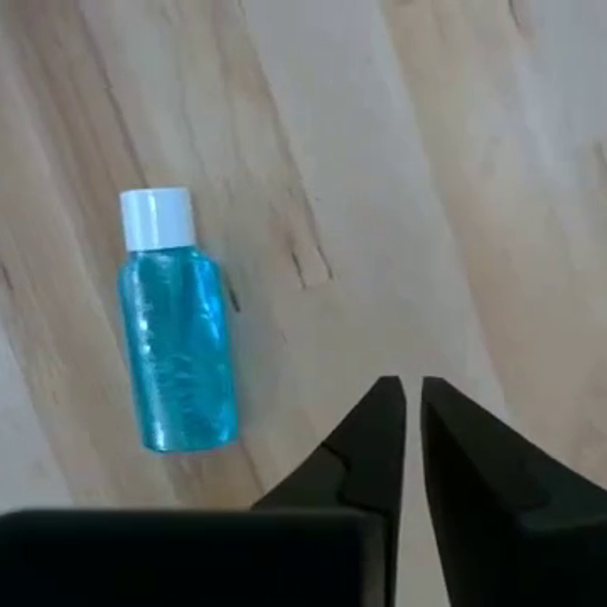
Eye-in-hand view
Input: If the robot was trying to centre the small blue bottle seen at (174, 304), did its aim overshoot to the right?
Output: yes
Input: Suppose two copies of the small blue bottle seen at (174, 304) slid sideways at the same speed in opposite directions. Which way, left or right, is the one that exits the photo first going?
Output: left
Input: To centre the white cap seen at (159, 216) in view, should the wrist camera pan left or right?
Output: left
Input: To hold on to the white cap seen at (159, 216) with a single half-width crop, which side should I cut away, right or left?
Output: right
